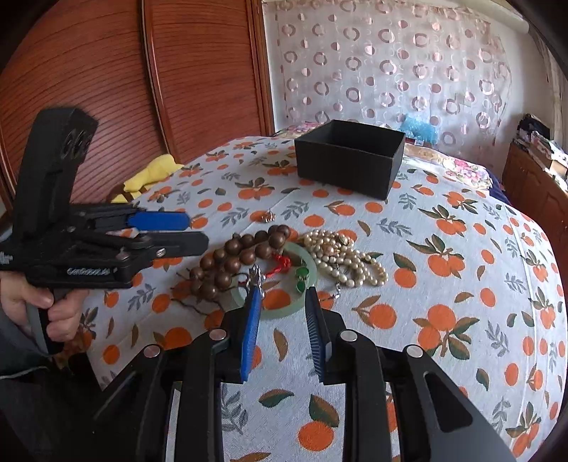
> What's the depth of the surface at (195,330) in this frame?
roughly 15.0 centimetres
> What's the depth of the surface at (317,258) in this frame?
roughly 18.5 centimetres
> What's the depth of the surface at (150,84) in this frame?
roughly 60.7 centimetres
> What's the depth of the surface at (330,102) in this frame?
roughly 179.4 centimetres
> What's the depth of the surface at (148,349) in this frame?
roughly 6.3 centimetres
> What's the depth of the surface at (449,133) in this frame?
roughly 135.1 centimetres
